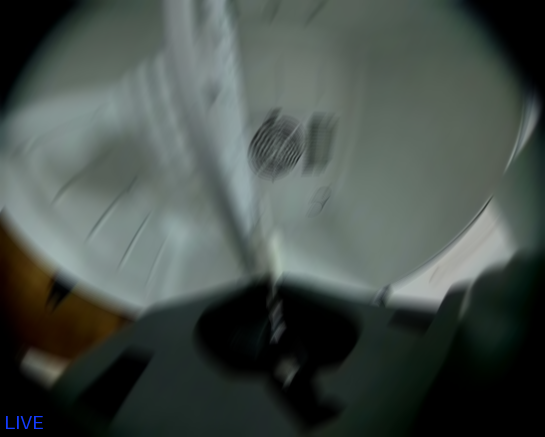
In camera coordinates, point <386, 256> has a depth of 15 centimetres.
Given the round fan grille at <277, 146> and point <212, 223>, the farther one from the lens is point <212, 223>.
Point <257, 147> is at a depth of 18 centimetres.
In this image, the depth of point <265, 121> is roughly 15 centimetres.
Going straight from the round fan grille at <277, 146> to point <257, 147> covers 3 centimetres.
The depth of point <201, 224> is 27 centimetres.
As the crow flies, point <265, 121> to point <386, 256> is 27 centimetres.
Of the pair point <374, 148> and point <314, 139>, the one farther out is point <314, 139>.
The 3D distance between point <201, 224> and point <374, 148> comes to 35 centimetres.
